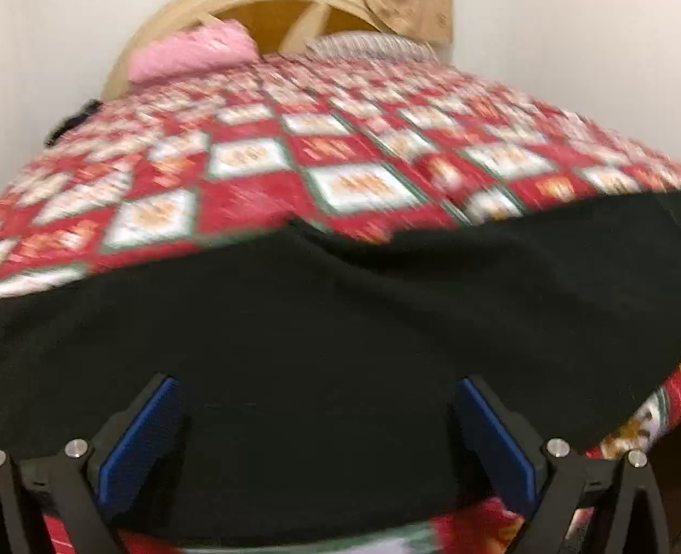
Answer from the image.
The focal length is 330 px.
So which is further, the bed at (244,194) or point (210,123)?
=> point (210,123)
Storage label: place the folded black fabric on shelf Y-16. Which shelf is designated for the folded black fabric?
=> Shelf Y-16.
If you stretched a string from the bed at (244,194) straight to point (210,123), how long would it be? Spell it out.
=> twenty-six centimetres
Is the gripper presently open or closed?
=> It is open.
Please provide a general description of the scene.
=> A bed with a curved wooden headboard stands against pale walls and is covered with a red, white and green patterned bedspread. A large piece of black fabric lies across the near end, in front of two gripper fingers with blue pads. A pink item and a striped, pillow-like item rest near the headboard.
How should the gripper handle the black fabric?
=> It should pinch a raised fold or a free edge of the fabric and lift slowly so that the covering beneath is not caught as well.
